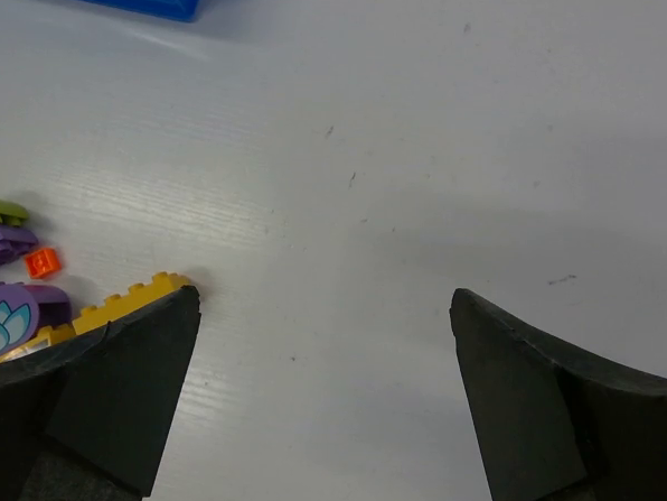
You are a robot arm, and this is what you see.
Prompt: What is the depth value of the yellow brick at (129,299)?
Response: Approximately 260 mm.

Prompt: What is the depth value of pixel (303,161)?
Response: Approximately 295 mm.

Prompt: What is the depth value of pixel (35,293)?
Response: Approximately 268 mm.

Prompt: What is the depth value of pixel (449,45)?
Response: Approximately 299 mm.

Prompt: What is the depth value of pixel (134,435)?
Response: Approximately 107 mm.

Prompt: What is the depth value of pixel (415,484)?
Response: Approximately 274 mm.

